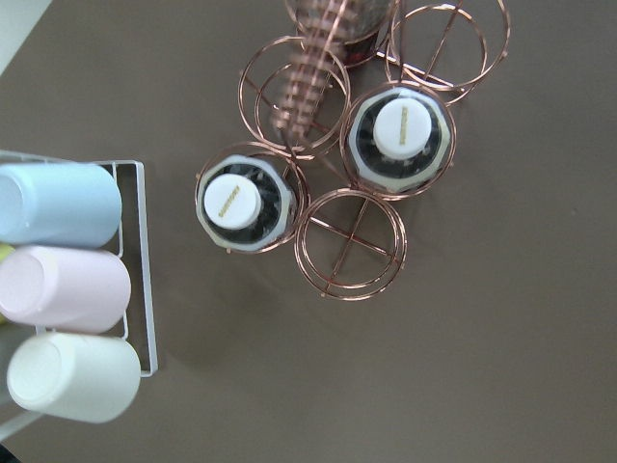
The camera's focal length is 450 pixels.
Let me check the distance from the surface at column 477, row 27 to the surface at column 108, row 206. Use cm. About 35.4 centimetres.
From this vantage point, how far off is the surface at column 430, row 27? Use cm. About 40.7 centimetres.
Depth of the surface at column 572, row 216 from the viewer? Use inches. About 15.8 inches.
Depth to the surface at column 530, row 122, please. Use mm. About 401 millimetres.
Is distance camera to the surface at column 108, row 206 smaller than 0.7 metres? Yes.
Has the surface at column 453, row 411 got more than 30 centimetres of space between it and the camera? Yes.
